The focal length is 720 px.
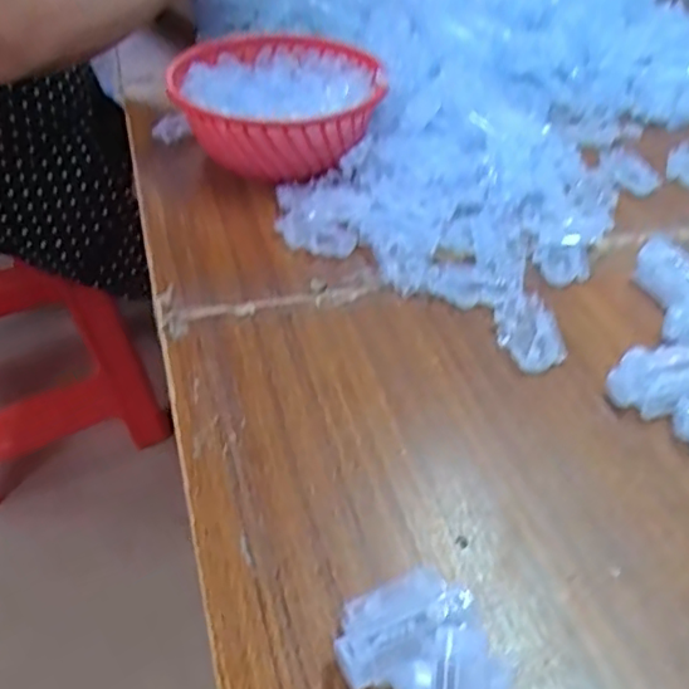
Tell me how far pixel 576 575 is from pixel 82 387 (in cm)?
98.9

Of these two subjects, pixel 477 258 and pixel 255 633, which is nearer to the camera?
pixel 255 633

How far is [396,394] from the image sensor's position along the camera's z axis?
479mm

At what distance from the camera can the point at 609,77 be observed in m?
0.780

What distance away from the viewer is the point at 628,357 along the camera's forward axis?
1.578 ft

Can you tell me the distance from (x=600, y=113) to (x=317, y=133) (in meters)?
0.328

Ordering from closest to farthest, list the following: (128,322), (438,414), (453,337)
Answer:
(438,414) < (453,337) < (128,322)

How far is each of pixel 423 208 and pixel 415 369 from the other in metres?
0.162

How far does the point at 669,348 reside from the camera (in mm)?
488

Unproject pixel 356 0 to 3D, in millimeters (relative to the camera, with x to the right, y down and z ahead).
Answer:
(14, -409, 859)

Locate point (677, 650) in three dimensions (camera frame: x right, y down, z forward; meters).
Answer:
(0.165, 0.152, 0.358)

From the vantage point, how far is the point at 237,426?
45.7 centimetres

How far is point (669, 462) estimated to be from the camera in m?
0.448

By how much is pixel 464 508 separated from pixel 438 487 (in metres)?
0.020

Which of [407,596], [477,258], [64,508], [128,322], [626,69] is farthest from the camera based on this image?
[128,322]

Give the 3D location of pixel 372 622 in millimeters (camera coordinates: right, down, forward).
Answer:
(13, 133, 344)

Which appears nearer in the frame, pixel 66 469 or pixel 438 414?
pixel 438 414

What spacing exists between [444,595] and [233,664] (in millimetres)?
109

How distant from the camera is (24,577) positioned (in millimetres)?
1136

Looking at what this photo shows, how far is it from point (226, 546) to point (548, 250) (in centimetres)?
34.4

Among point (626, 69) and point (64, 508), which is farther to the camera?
point (64, 508)

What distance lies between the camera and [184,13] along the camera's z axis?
86.1 centimetres

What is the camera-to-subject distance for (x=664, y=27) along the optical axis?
797 mm
